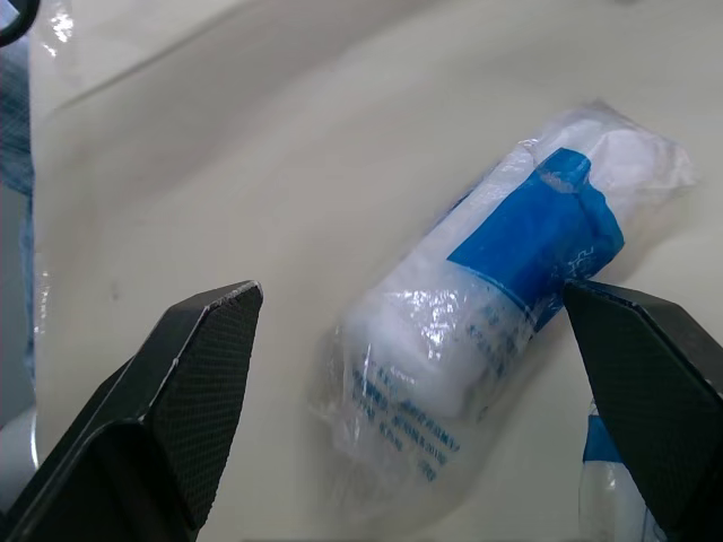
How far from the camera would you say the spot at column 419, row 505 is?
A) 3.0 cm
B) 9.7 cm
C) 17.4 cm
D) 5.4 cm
B
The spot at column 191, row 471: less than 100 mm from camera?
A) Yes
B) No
A
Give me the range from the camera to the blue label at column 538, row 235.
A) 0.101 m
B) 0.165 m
A
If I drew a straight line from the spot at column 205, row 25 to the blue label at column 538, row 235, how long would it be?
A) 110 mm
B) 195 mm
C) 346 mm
B
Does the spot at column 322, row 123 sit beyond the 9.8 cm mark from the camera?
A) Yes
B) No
A
